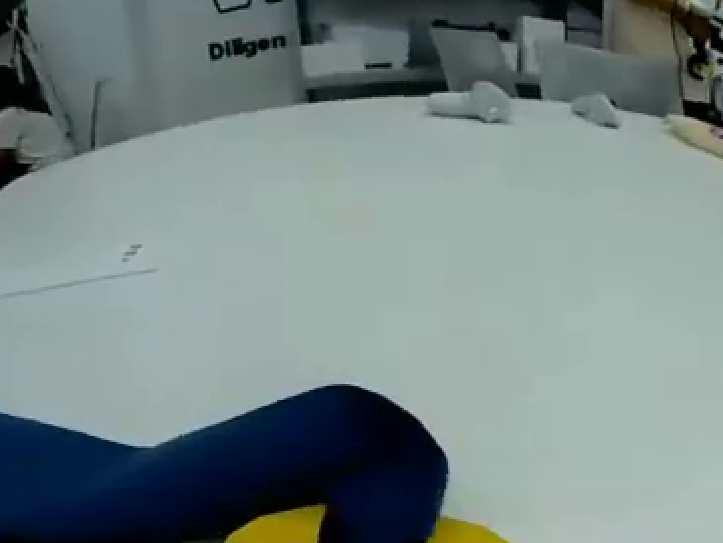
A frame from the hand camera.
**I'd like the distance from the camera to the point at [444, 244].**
265 mm

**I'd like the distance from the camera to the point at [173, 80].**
2154 mm

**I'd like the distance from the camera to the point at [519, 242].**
261 mm

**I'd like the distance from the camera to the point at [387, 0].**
2026 mm

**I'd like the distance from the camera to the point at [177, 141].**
655 mm

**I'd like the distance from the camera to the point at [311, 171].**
411 mm

